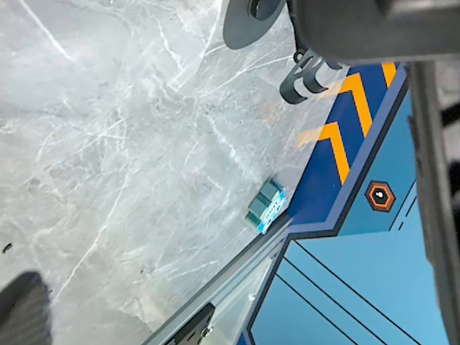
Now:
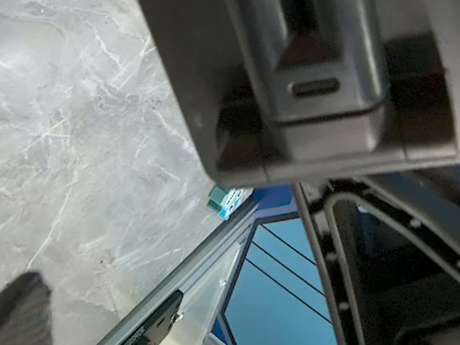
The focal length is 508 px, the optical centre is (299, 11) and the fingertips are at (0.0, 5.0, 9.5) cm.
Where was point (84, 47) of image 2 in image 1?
[147, 43]
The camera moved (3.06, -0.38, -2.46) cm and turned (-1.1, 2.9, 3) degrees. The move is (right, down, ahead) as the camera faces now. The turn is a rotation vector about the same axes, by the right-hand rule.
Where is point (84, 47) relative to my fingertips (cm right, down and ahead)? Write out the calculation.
Same point in image 1: (147, 43)
Lens distortion: small
With the camera's turn undone = (147, 43) rotated by (1.1, -2.9, -3) degrees = (120, 42)
Parallax in x = 120 - 84 = 36 px
Pixels from centre = 120 - 299 = -179 px
Depth = (focal length * move right - pixels from centre * move ahead) / parallax = (508 * 3.06 - (-179) * (-2.46)) / 36 = (1554.48 - 440.34) / 36 = 1114.14 / 36 = 30.9 cm
Right of the camera ~ -13.0 cm
Down from the camera ~ 2.0 cm
From the fingertips = (right, down, depth) - fingertips = (-13.0, 2.0, 30.9) - (0.0, 5.0, 9.5) = (-13.0, -3.0, 21.4) cm
Between the fingers? no
